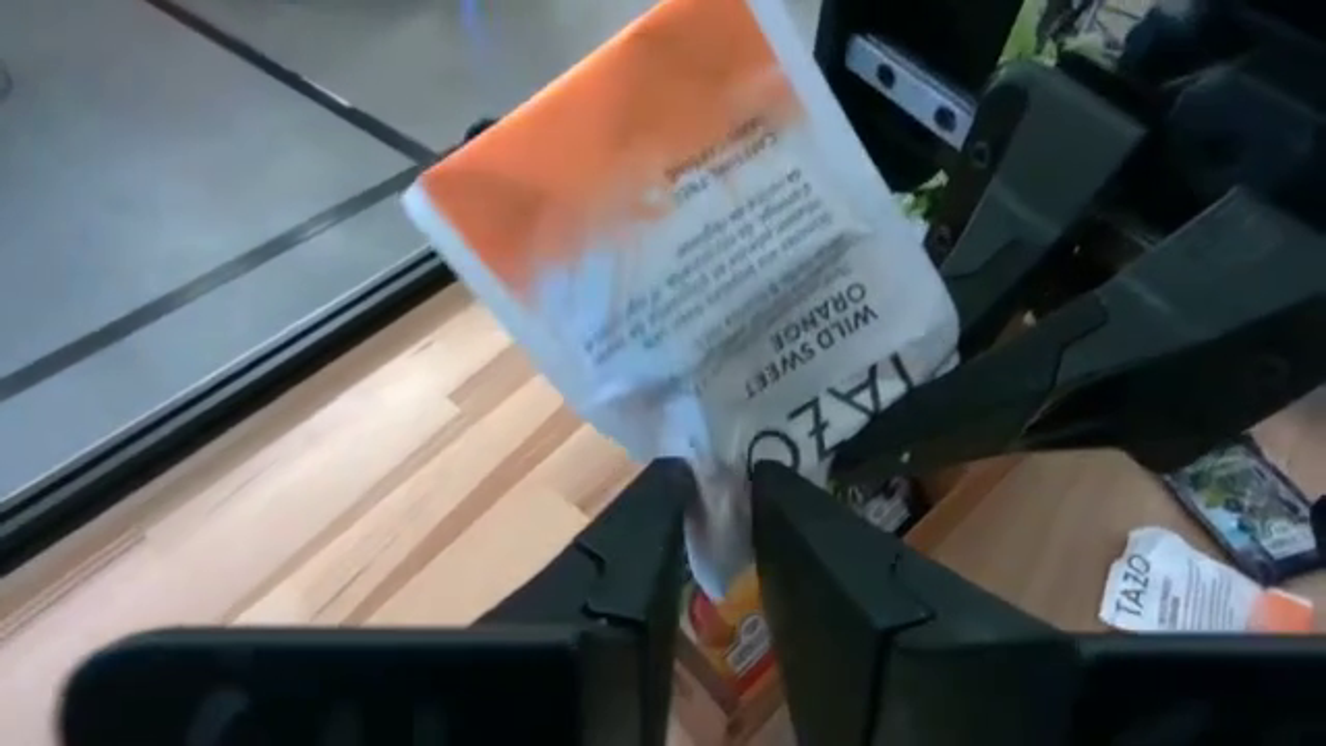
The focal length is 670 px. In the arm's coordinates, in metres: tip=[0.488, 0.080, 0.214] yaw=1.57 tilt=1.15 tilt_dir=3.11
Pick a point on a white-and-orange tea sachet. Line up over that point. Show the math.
White-and-orange tea sachet: pixel (695, 291)
Where the gripper would land: (729, 496)
Offset right in the image ≈ -0.008 m
Offset up in the image ≈ 0.018 m
Image right, in the arm's axes = (cos(yaw), sin(yaw)) = (cos(1.57), sin(1.57)) = (0.001, 1.000)
Image up, in the arm's axes = (-sin(yaw), cos(yaw)) = (-1.000, 0.001)
Move = offset right · image right + offset up · image up = -0.008 · (0.001, 1.000) + 0.018 · (-1.000, 0.001) = (-0.018, -0.008) m
New position = tip + move = (0.488, 0.080) + (-0.018, -0.008) = (0.470, 0.072) m
Distance to move = √((-0.018)² + (-0.008)²) = 0.01970 m
Lined up before the move (within 0.02 m)? 0.01970 < 0.02, so yes
